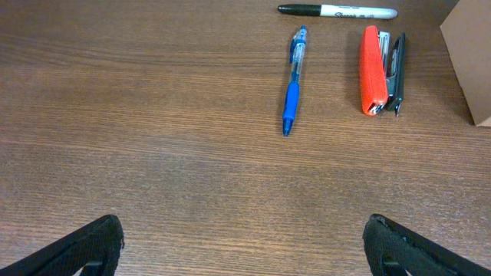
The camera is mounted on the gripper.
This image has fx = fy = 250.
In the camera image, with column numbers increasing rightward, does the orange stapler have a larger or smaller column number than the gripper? larger
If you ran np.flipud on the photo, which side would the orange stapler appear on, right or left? right
